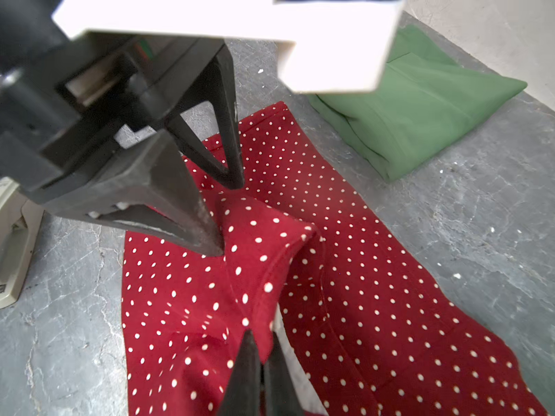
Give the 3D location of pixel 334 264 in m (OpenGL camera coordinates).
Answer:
(0.049, -0.046, -0.208)

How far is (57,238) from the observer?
0.668 feet

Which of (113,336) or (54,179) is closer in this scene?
(54,179)

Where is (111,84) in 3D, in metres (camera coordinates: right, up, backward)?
(-0.057, 0.039, -0.076)

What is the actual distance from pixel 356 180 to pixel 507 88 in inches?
8.56

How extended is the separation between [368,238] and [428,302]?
6.5 centimetres

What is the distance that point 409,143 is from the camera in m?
0.251

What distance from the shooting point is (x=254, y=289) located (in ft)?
0.306

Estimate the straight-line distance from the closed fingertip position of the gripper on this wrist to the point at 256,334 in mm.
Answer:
17

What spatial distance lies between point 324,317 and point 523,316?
0.560ft

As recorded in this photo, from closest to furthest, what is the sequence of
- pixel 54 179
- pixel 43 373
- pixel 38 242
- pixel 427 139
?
pixel 54 179 → pixel 43 373 → pixel 38 242 → pixel 427 139

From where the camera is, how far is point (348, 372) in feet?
0.549

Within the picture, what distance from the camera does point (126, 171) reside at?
71 millimetres

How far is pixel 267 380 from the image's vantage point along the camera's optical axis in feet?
0.224

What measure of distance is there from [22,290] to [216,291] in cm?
18.6

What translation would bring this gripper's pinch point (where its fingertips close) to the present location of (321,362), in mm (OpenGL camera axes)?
(36, -52, -74)

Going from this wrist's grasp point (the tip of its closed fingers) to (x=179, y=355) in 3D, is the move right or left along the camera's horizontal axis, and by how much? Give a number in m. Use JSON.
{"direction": "left", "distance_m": 0.055}

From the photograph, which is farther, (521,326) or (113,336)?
(521,326)

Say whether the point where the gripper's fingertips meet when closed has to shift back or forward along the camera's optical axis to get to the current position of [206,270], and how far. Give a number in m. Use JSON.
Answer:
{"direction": "forward", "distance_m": 0.049}

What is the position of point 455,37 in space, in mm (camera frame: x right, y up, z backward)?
(298, 267, -414)

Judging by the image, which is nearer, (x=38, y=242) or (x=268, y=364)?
(x=268, y=364)

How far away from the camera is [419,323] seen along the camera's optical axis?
190mm

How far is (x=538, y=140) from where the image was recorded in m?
0.310

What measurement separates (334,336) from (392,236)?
0.103 meters

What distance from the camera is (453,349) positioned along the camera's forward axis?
0.182 m

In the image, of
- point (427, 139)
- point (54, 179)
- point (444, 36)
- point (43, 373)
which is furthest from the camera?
point (444, 36)

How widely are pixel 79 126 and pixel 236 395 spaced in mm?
88
